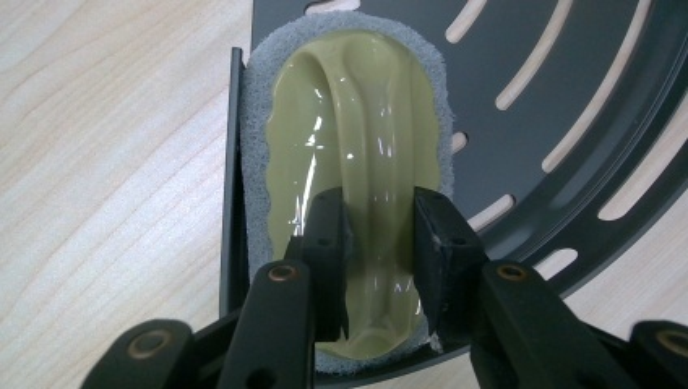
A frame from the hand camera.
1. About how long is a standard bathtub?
About 1.5 metres.
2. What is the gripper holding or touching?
Its jaws are around the raised handle of a green-backed scrubber.
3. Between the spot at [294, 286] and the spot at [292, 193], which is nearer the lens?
the spot at [294, 286]
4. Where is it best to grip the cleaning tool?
By the raised ridge on its back.
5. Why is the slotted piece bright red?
It isn't red; it's dark grey.
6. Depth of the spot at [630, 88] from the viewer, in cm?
17.6 cm
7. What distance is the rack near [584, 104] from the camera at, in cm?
17.5 cm
